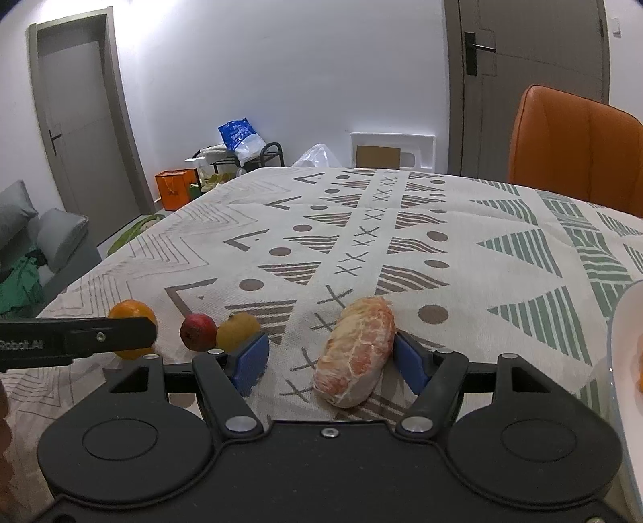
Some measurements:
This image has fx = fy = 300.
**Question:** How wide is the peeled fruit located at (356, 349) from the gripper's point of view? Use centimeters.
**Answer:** 2.9 centimeters

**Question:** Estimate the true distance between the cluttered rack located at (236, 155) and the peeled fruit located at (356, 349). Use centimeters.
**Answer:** 176.5 centimeters

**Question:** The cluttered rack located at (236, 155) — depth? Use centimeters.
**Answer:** 165.0 centimeters

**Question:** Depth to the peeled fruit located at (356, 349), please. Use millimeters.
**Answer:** 132 millimeters

